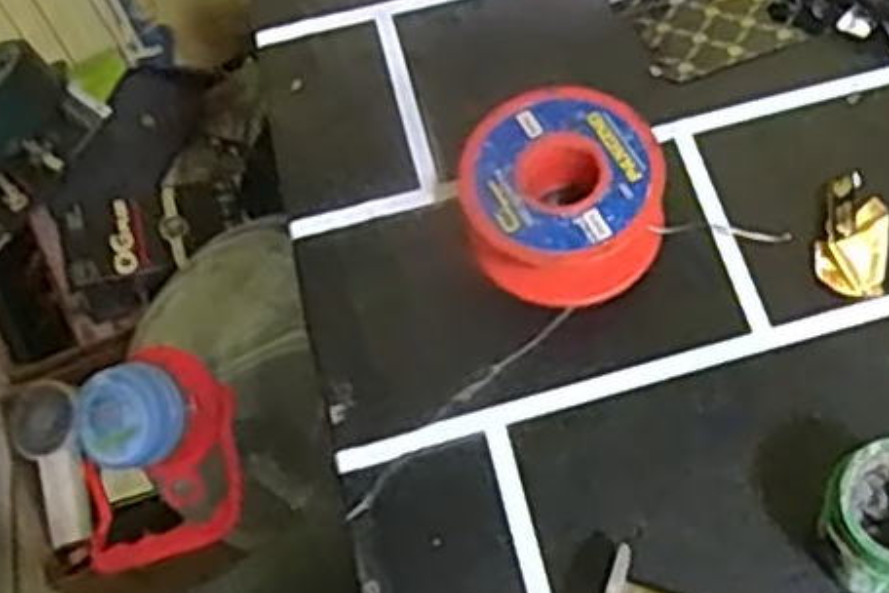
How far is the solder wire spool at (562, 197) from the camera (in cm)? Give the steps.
Edge pixels: (560, 86), (560, 310)
Real size ≈ 6.1 cm
Size in pixels = 310 − 86 = 224 px
Focal length ≈ 1180 px
Depth = focal length × real size / size in pixels = 1180 × 6.1 / 224 = 32.1 cm
